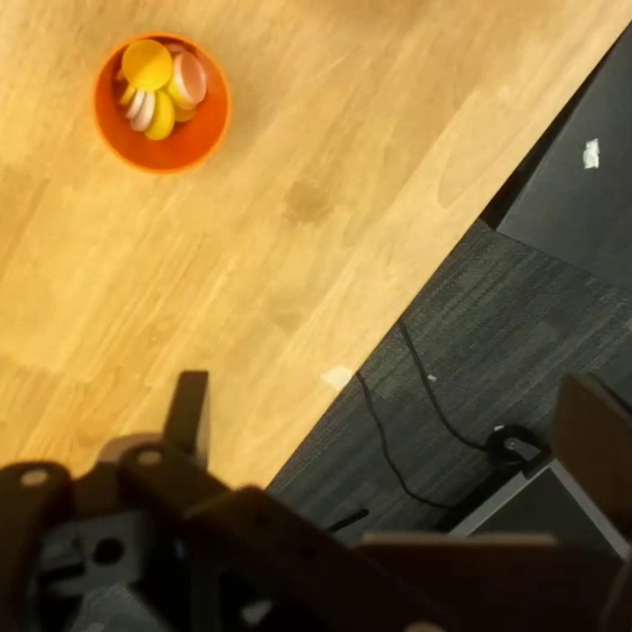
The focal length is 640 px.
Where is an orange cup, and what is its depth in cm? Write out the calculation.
Location: (172, 154)
Endpoints: (128, 163), (195, 44)
Span in the image = √((195 - 128)² + (163 - 44)²) = 137 px
Real span ≈ 8.4 cm
Distance from the camera = focal length · real span / span in the image = 640 · 8.4 / 137 = 39.2 cm
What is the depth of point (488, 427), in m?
1.631
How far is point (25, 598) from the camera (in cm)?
8.4
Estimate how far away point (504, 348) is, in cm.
151.4
